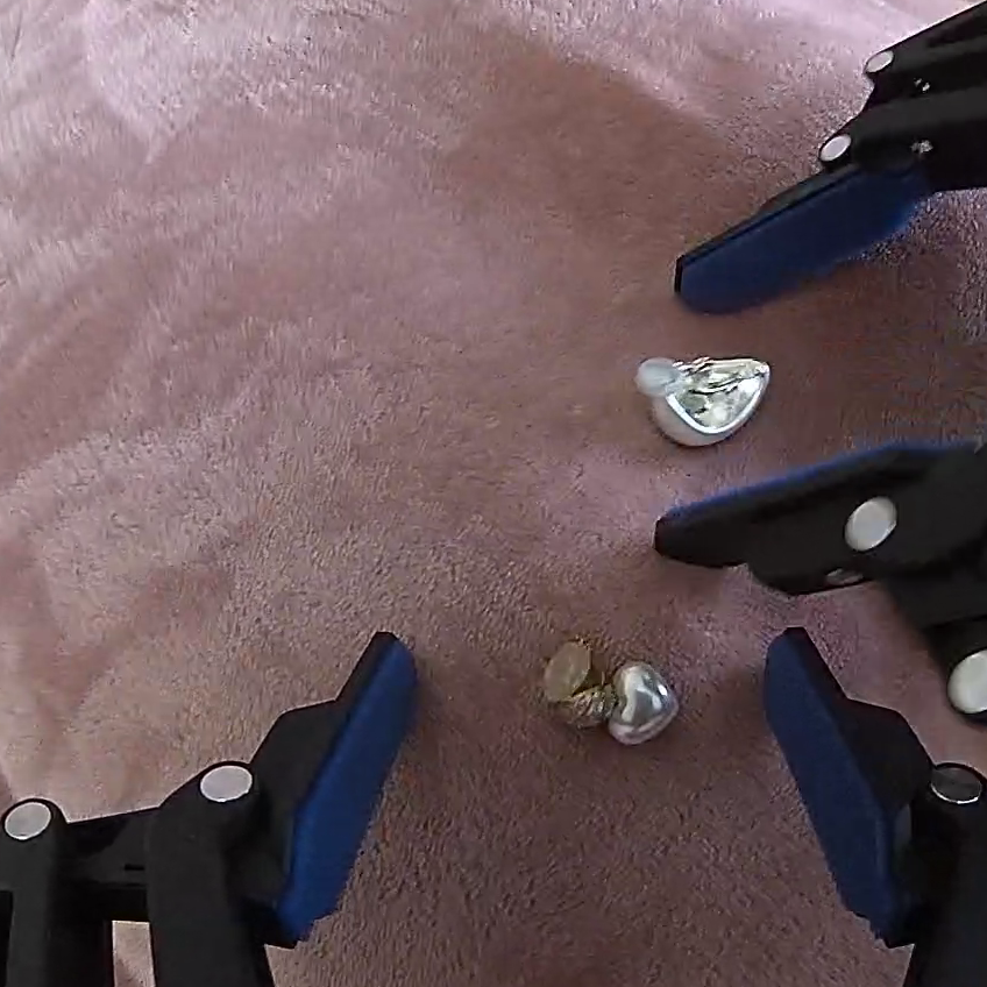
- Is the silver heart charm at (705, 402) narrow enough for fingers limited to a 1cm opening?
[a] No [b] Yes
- a
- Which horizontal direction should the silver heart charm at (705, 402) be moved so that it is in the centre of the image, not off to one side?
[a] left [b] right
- a
